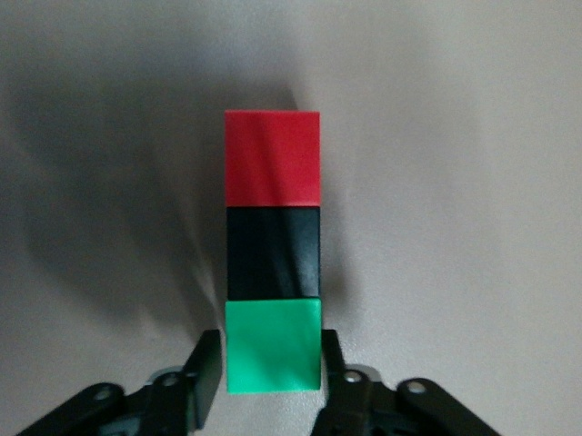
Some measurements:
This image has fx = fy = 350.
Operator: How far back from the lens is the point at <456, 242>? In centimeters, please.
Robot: 17.3 centimetres
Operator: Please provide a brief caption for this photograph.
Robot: Three coloured blocks at a gripper
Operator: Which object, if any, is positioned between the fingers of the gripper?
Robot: The green block
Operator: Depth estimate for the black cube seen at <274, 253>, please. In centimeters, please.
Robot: 12.7 centimetres
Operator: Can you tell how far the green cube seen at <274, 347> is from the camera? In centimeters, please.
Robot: 12.8 centimetres
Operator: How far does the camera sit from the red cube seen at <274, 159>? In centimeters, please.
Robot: 12.5 centimetres
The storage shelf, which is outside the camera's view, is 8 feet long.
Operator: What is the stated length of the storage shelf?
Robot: 8 feet
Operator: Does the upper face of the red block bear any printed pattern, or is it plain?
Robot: It is plain
